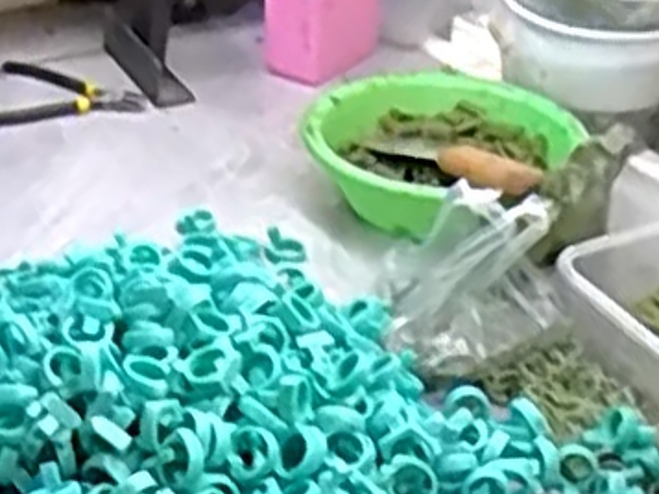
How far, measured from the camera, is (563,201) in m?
0.768

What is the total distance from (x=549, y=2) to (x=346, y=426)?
47.0 cm

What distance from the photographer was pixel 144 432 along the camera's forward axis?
57.7 cm

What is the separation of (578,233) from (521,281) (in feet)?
0.197

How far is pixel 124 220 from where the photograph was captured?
898mm

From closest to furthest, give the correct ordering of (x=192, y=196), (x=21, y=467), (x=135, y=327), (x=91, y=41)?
(x=21, y=467)
(x=135, y=327)
(x=192, y=196)
(x=91, y=41)

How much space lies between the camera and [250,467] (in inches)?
22.86

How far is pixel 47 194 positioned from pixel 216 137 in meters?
0.159

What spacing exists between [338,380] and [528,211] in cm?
16.0

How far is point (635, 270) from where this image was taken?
2.790 ft

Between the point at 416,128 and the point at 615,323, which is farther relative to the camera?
the point at 416,128

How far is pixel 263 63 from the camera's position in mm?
1131

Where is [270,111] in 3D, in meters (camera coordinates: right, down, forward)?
(-0.053, -0.119, 1.063)

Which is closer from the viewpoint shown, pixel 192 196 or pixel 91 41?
pixel 192 196

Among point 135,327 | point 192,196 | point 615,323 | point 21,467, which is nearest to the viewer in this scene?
point 21,467

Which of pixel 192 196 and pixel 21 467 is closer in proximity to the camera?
pixel 21 467

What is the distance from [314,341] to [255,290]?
48 mm

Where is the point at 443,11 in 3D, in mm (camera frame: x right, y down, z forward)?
(109, -226, 1199)

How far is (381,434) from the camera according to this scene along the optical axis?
24.54 inches

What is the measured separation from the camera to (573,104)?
999 mm

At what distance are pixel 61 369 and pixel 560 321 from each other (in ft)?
0.987

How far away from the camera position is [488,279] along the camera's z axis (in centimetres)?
72.3

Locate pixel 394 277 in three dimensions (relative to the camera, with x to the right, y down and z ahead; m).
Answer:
(0.041, 0.020, 0.762)
